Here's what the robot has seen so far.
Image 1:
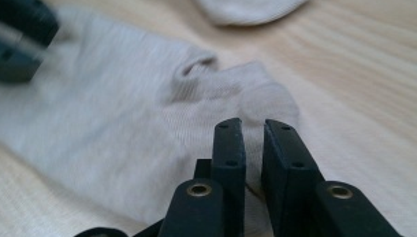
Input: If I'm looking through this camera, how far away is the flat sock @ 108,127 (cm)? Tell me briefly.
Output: 10.8 centimetres from the camera.
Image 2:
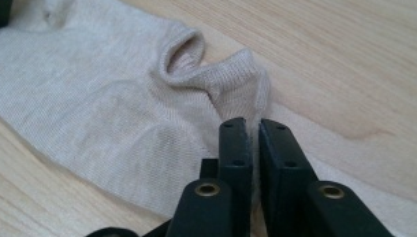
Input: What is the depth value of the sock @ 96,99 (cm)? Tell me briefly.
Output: Its depth is about 11.2 centimetres.
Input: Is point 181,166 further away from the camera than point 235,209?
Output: yes
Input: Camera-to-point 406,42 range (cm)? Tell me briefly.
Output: Close to 13.9 centimetres.
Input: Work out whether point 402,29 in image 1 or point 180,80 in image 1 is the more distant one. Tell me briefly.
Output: That would be point 402,29 in image 1.
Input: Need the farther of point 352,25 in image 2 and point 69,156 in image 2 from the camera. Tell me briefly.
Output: It's point 352,25 in image 2.
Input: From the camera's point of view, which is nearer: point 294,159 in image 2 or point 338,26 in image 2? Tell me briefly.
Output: Should be point 294,159 in image 2.
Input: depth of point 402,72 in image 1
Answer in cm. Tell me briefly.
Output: 13.9 centimetres, roughly.
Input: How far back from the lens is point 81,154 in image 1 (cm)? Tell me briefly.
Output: It's 10.5 centimetres away.
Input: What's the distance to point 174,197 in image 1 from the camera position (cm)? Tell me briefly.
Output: Maybe 6.6 centimetres.
